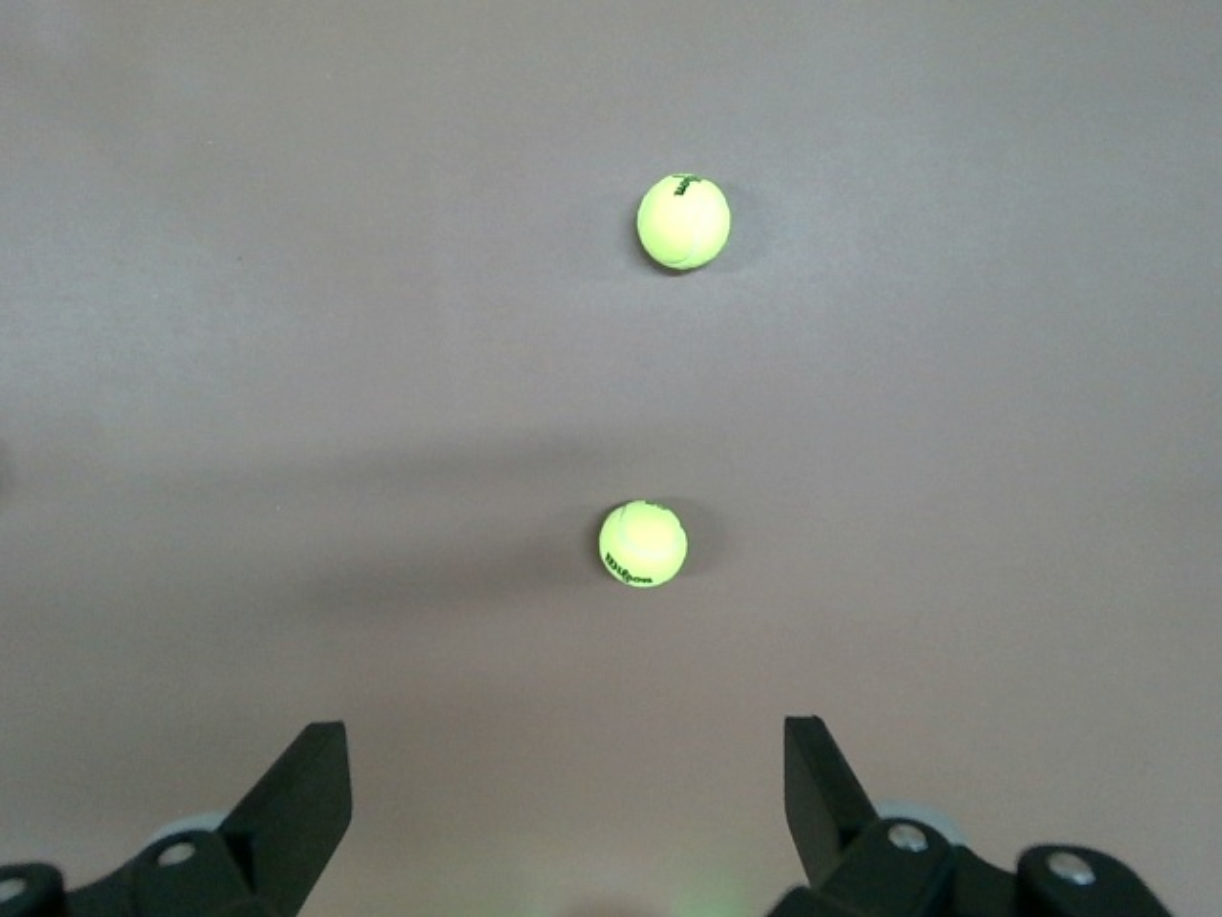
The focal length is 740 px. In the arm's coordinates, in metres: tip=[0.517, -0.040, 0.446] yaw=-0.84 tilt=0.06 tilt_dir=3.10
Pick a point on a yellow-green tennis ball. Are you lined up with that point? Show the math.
Yellow-green tennis ball: at (642, 539)
Spot straight below the gripper: (621, 446)
Error right in the image ≈ 0.018 m
Error up in the image ≈ -0.064 m
Image right, in the arm's axes = (cos(yaw), sin(yaw)) = (cos(-0.84), sin(-0.84)) = (0.667, -0.745)
Image up, in the arm's axes = (-sin(yaw), cos(yaw)) = (0.745, 0.667)
Move = error right × image right + error up × image up = 0.018 × (0.667, -0.745) + (-0.064) × (0.745, 0.667) = (-0.036, -0.056) m
Goal = tip + move = (0.517, -0.040) + (-0.036, -0.056) = (0.481, -0.096) m
Length of the move = √((-0.036)² + (-0.056)²) = 0.067 m
Lined up (within 0.02 m)? 0.067 ≥ 0.02, so no
